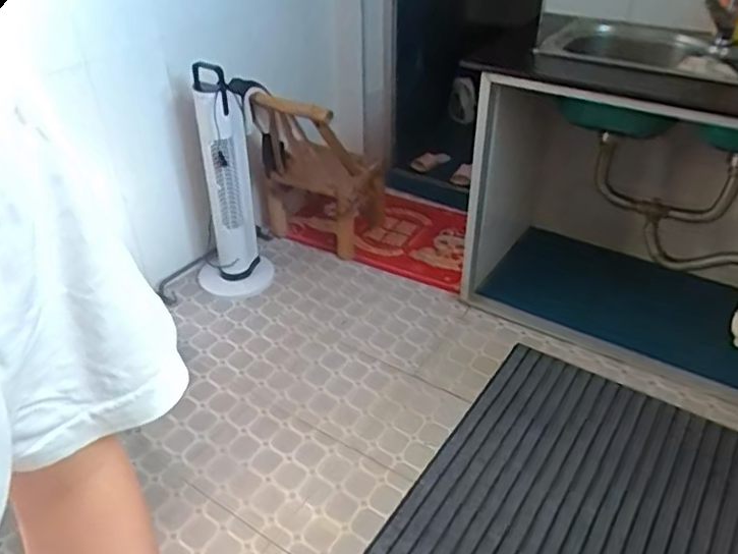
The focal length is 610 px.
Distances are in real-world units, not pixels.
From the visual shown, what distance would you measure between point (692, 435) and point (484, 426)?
21.30 inches

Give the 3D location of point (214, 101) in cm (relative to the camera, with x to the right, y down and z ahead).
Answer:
(-41.3, -46.9, 163.2)

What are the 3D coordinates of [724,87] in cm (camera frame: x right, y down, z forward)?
(77.3, -41.3, 132.9)

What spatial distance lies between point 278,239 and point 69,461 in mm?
1840

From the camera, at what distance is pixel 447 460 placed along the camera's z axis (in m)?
1.478

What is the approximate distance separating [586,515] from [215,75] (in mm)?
1412

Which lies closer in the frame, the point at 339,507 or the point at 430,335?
the point at 339,507

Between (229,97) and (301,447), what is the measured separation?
0.940m

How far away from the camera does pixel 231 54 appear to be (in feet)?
5.149

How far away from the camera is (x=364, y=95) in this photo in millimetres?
2278

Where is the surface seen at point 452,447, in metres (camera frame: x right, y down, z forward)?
(0.206, 0.421, 1.510)

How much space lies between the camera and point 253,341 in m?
1.796

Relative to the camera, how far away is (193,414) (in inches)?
61.95

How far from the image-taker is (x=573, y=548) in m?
1.362

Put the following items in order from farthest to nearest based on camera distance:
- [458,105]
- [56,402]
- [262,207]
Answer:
[458,105], [262,207], [56,402]

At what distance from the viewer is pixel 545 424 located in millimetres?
1552

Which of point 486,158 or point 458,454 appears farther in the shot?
point 486,158

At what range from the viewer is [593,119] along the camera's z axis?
1.580 metres

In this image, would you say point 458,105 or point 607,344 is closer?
point 607,344

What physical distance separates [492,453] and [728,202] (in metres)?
0.933

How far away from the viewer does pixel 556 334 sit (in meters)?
1.829

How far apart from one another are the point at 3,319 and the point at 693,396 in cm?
175.0

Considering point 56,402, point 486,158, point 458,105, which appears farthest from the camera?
point 458,105
